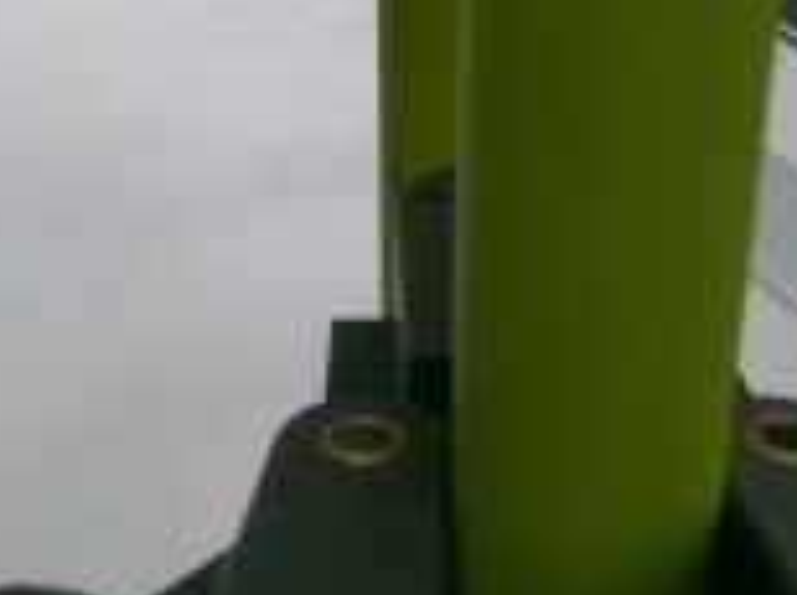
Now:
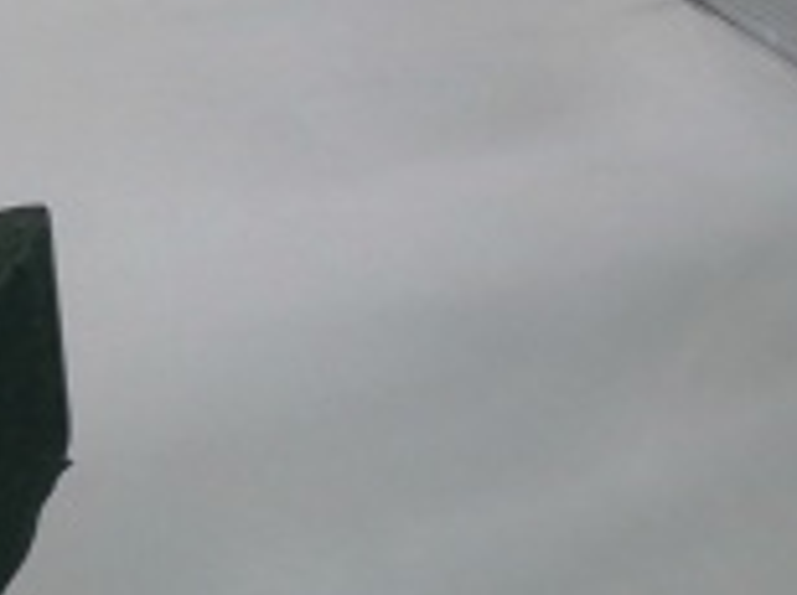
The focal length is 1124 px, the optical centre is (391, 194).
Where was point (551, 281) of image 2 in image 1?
[220, 309]
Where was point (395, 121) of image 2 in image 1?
[78, 130]
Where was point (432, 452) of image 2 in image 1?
[51, 499]
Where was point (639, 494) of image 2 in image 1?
hidden
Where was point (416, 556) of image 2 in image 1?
out of view
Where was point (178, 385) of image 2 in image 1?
out of view
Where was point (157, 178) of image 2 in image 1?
out of view
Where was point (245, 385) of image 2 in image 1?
out of view
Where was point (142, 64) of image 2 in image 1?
out of view
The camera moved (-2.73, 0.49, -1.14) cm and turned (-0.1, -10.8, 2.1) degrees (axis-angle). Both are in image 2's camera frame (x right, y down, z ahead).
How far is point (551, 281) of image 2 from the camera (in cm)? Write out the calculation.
Same point in image 1: (220, 309)
Lens distortion: small
Without the rotation = (220, 309) rotated by (0.1, 10.8, -2.1) degrees = (437, 308)
Disparity in x = 437 - 551 = -114 px
Pixels from centre = 437 - 391 = 46 px
Depth = (focal length * move right - pixels from centre * move ahead) / disparity = (1124 * (-2.73) - 46 * (-1.14)) / (-114) = (-3068.52 - (-52.44)) / (-114) = -3016.08 / (-114) = 26.5 cm
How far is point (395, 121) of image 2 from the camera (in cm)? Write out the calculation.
Same point in image 1: (78, 130)
Lens distortion: small
Without the rotation = (78, 130) rotated by (0.1, 10.8, -2.1) degrees = (295, 138)
Disparity in x = 295 - 395 = -100 px
Pixels from centre = 295 - 391 = -96 px
Depth = (focal length * move right - pixels from centre * move ahead) / disparity = (1124 * (-2.73) - (-96) * (-1.14)) / (-100) = (-3068.52 - 109.44) / (-100) = -3177.96 / (-100) = 31.8 cm
